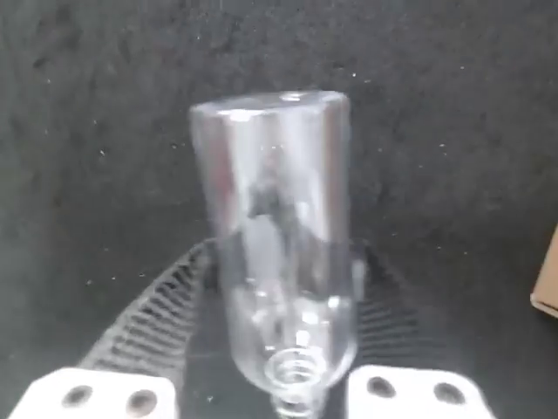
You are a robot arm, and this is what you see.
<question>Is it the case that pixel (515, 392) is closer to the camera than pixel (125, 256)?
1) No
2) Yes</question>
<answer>2</answer>
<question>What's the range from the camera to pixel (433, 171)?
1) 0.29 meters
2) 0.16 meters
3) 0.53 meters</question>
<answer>2</answer>
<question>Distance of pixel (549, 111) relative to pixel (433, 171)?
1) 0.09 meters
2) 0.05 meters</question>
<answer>2</answer>
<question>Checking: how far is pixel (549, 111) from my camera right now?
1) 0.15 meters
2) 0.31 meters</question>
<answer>1</answer>
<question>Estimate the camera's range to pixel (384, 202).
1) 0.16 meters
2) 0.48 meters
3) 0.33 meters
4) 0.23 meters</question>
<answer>1</answer>
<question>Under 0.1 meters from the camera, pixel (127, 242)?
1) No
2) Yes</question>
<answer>1</answer>
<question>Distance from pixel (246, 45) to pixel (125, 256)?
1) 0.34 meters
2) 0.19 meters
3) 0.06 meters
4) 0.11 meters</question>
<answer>4</answer>
